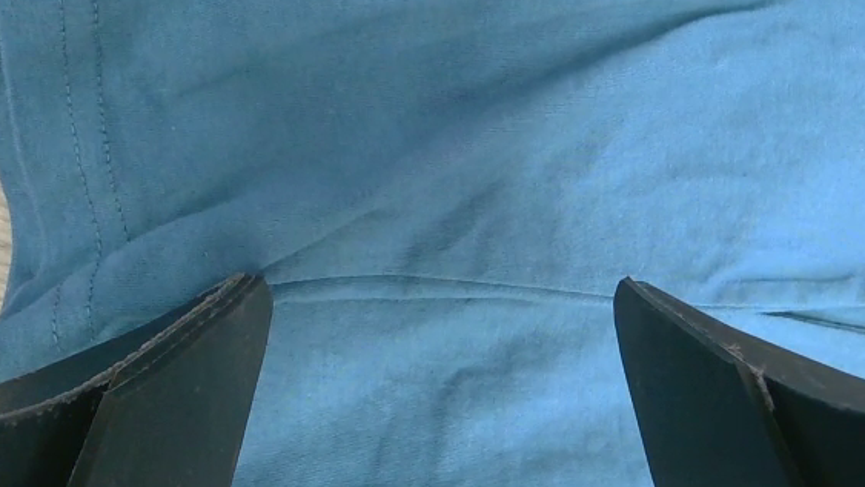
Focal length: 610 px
how much further forward from the fingertips to the blue cloth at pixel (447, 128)
Answer in inches. Answer: 1.8
